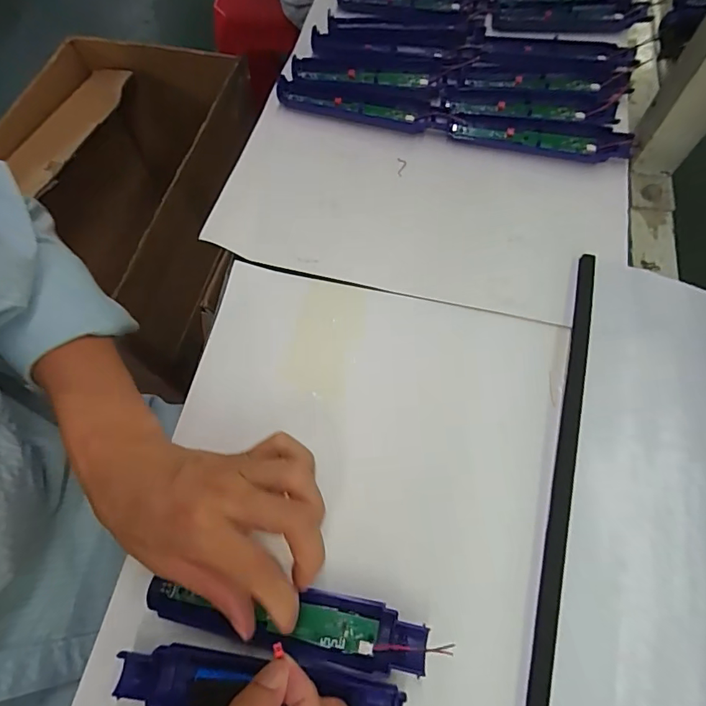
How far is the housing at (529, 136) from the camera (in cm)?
44.2
